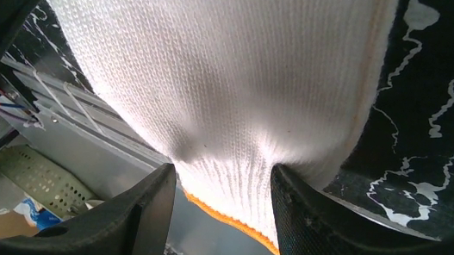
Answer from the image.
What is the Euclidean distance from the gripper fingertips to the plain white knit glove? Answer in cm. 7.1
